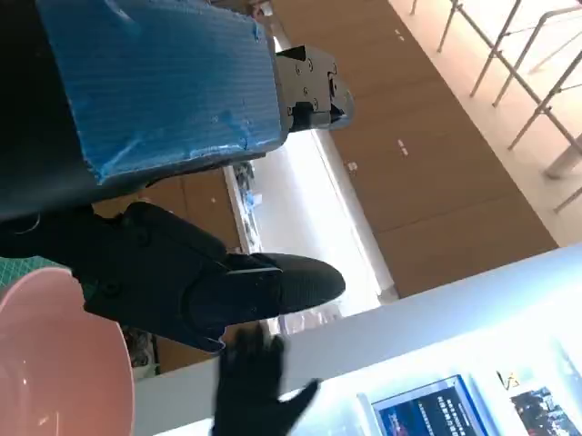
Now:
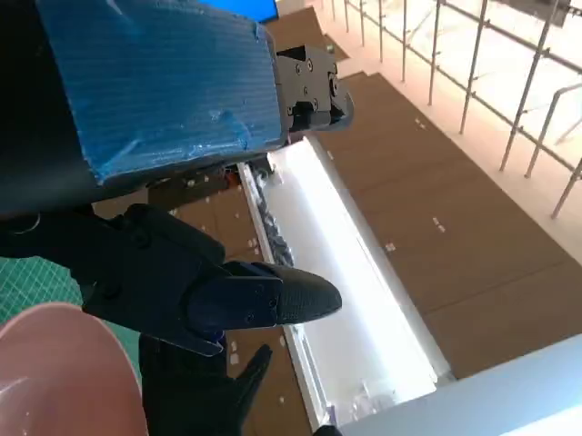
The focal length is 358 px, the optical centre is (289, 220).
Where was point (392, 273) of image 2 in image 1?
[351, 193]
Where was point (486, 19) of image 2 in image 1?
out of view
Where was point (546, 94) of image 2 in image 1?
[533, 16]
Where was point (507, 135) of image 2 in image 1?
[485, 59]
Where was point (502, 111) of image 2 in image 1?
[485, 30]
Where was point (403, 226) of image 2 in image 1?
[367, 146]
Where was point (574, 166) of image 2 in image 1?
[540, 99]
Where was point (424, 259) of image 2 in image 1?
[384, 181]
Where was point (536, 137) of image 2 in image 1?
[512, 64]
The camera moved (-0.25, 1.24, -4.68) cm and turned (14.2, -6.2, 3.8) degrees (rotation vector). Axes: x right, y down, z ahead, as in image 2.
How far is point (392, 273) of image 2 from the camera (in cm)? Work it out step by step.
Same point in image 1: (351, 193)
Lens distortion: small
Corrected for the turn = (351, 193) rotated by (-14.2, 6.2, -3.8) degrees = (394, 277)
Shift in y = 277 - 273 = 4 px, too small to triangulate
Depth by eye ≈ 189.8 cm
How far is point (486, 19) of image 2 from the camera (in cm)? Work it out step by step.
Same point in image 1: out of view, so can't triangulate
Depth by eye ≈ 271.0 cm
